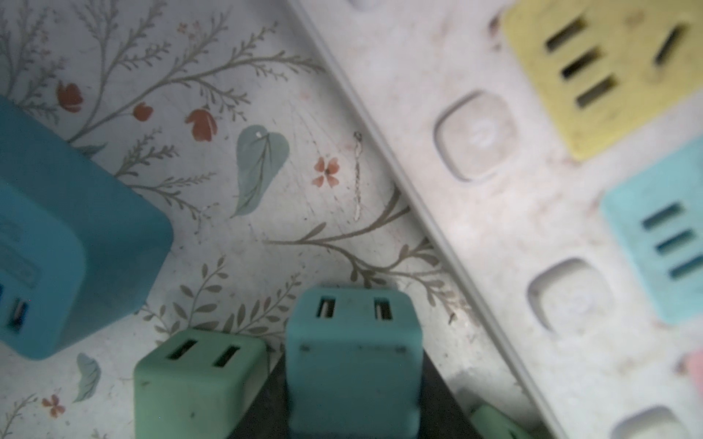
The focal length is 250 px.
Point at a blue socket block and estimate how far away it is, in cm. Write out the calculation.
Pixel: (355, 331)
Endpoints: (286, 363), (421, 364)
Size in pixels = sqrt((421 - 286)^2 + (364 - 363)^2) = 135 px
Real size ≈ 3.9 cm
Distance from the camera = focal length * real size / size in pixels = 250 * 3.9 / 135 = 7.2 cm
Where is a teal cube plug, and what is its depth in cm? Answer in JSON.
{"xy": [201, 377], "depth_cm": 8.2}
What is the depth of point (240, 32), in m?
0.09
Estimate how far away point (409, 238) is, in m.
0.09
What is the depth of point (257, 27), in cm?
8.4
